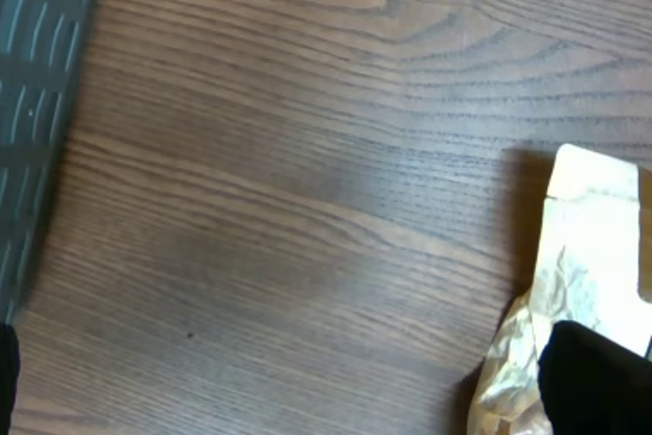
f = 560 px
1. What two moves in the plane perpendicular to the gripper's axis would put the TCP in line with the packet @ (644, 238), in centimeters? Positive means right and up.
[+17.6, -8.0]
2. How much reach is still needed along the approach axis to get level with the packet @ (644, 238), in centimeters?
14.4
